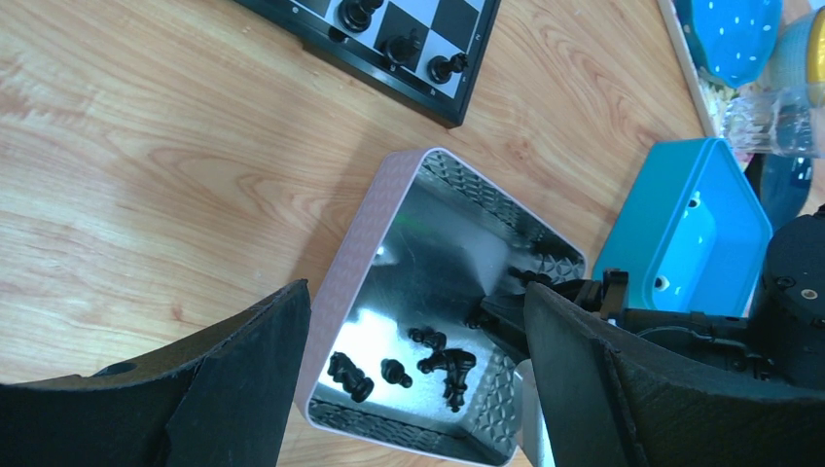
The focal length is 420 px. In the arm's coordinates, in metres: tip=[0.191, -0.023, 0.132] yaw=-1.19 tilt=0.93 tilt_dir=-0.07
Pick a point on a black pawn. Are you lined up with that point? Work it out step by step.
Black pawn: pixel (442, 67)
Spot straight below the gripper: (310, 249)
Offset right in the image ≈ 0.076 m
Offset up in the image ≈ 0.114 m
Image right, in the arm's axes = (cos(yaw), sin(yaw)) = (cos(-1.19), sin(-1.19)) = (0.372, -0.928)
Image up, in the arm's axes = (-sin(yaw), cos(yaw)) = (0.928, 0.372)
Move = offset right · image right + offset up · image up = 0.076 · (0.372, -0.928) + 0.114 · (0.928, 0.372) = (0.134, -0.028) m
Goal = tip + move = (0.191, -0.023) + (0.134, -0.028) = (0.325, -0.051) m
Length of the move = √(0.134² + (-0.028)²) = 0.137 m
Lined up (within 0.02 m)? 0.137 ≥ 0.02, so no
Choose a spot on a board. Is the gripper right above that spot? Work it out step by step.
Board: pixel (450, 23)
Spot straight below the gripper: (310, 249)
Offset right in the image ≈ 0.089 m
Offset up in the image ≈ 0.147 m
Image right, in the arm's axes = (cos(yaw), sin(yaw)) = (cos(-1.19), sin(-1.19)) = (0.372, -0.928)
Image up, in the arm's axes = (-sin(yaw), cos(yaw)) = (0.928, 0.372)
Move = offset right · image right + offset up · image up = 0.089 · (0.372, -0.928) + 0.147 · (0.928, 0.372) = (0.170, -0.028) m
Goal = tip + move = (0.191, -0.023) + (0.170, -0.028) = (0.361, -0.051) m
Length of the move = √(0.170² + (-0.028)²) = 0.172 m
Lined up (within 0.02 m)? 0.172 ≥ 0.02, so no
